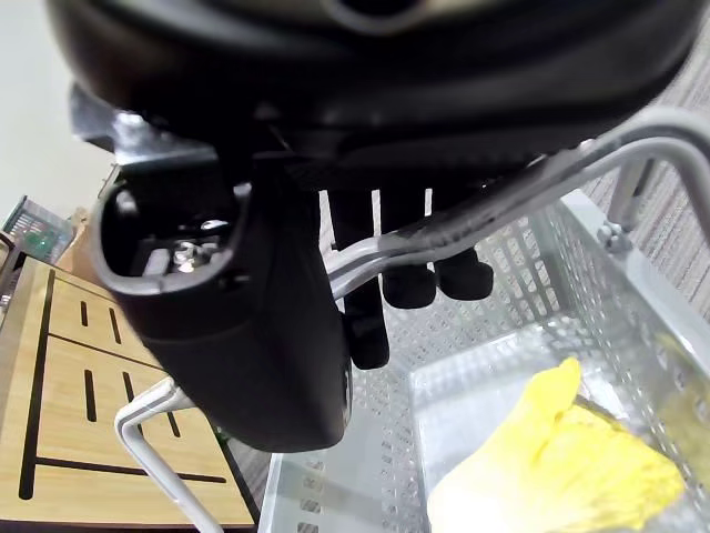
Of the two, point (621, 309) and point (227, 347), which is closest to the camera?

Point (227, 347)

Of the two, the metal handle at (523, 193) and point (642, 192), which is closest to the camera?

The metal handle at (523, 193)

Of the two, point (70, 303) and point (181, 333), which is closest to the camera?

Point (181, 333)

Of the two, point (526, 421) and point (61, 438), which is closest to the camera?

Point (526, 421)

